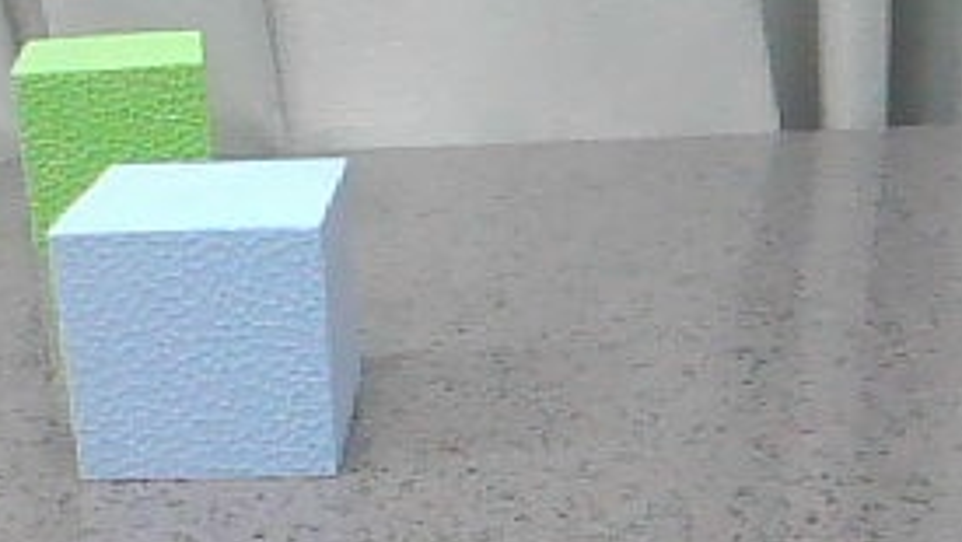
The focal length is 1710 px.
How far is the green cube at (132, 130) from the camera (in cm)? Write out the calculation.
Actual span ~ 6.0 cm
Edges: (21, 141), (208, 123)
Span in pixels = sqrt((208 - 21)**2 + (141 - 123)**2) = 188 px
Depth = focal length * actual span / span in pixels = 1710 * 6.0 / 188 = 54.6 cm
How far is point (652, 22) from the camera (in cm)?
67.1
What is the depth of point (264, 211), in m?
0.381
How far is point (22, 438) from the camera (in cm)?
42.3
